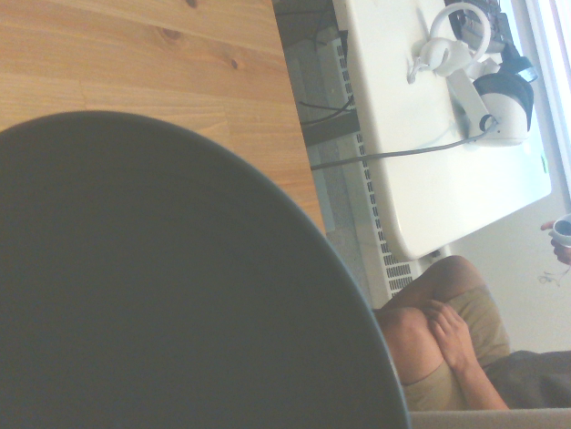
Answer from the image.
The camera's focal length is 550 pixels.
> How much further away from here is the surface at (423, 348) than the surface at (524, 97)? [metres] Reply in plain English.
Seen from the camera, the surface at (423, 348) lies further off than the surface at (524, 97) by about 0.30 m.
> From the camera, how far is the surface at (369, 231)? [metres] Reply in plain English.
In this image, the depth of the surface at (369, 231) is roughly 2.42 m.
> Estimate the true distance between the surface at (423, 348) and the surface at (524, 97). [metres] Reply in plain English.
The distance from the surface at (423, 348) to the surface at (524, 97) is 0.60 m.
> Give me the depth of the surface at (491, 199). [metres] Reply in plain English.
In camera coordinates, the surface at (491, 199) has a depth of 1.06 m.
